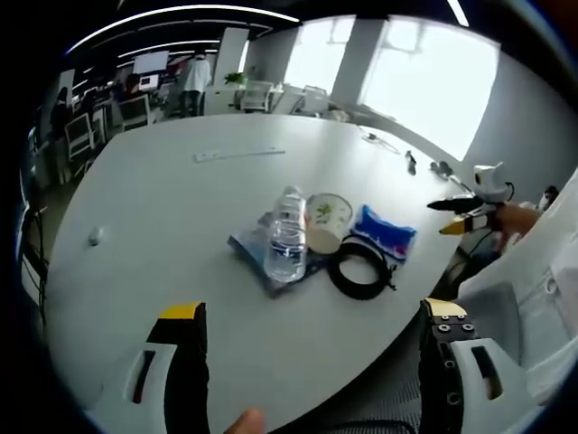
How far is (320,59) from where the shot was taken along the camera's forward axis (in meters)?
2.64

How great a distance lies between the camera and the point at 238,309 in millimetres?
212

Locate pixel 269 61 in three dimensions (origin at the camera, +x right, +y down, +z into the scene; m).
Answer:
(-1.030, -4.324, 3.721)

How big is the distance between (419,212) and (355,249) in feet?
1.13

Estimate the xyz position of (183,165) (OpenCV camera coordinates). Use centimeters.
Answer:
(-33.4, -15.6, 42.0)

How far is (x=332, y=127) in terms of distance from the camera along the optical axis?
1.09 meters

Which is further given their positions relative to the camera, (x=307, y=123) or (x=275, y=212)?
(x=307, y=123)

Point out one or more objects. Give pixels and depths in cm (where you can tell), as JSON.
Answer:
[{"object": "bench", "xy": [163, 208], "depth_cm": 29.5}, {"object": "water bottle", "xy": [286, 235]}]

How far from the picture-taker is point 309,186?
1.530ft

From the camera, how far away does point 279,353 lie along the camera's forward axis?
0.604ft

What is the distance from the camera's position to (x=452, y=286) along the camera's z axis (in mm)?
1212

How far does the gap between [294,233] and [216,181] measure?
26.3cm

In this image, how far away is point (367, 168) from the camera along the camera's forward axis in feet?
2.22

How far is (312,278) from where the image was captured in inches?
10.88

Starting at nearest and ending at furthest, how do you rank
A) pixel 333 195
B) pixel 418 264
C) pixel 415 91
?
pixel 333 195 < pixel 418 264 < pixel 415 91

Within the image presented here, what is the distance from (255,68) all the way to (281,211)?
239.93 inches

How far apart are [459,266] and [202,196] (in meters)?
2.08

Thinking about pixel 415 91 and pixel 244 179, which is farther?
pixel 415 91
